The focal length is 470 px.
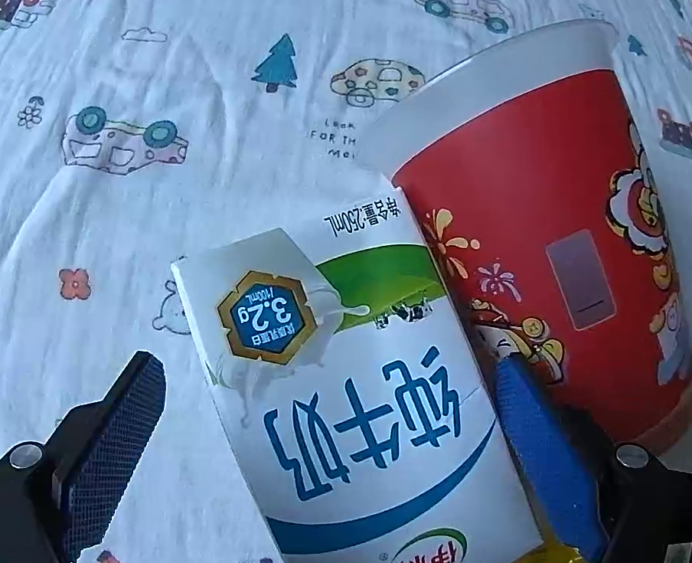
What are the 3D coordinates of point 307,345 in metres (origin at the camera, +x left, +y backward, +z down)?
(0.009, -0.112, 0.015)

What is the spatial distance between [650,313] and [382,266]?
7.1cm

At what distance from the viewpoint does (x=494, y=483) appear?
0.108 meters

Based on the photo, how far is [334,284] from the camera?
116mm

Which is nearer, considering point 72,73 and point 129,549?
point 129,549

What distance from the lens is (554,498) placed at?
0.271 ft

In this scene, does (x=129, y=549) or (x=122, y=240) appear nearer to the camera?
(x=129, y=549)

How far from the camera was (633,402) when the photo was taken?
103mm

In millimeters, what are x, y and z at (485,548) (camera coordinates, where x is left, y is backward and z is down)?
(-36, -104, 69)

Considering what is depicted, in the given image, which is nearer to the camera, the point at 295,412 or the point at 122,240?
the point at 295,412

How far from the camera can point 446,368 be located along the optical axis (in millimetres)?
114

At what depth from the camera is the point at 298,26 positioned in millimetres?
186

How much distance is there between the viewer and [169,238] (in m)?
0.155

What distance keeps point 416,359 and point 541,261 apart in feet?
0.124

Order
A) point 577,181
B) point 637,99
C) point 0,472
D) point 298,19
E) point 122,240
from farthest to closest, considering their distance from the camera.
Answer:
point 637,99, point 298,19, point 122,240, point 577,181, point 0,472

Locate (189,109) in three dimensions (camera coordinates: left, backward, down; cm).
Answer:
(6.1, -16.8, -6.6)

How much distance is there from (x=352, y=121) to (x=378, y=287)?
8.7cm

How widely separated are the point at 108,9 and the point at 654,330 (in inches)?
9.73

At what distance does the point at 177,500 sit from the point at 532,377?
112 millimetres

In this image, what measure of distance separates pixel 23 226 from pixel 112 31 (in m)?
0.097

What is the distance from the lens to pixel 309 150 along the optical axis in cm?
17.1

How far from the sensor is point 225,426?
0.105 meters

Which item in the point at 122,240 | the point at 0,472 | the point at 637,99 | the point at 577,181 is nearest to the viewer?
the point at 0,472
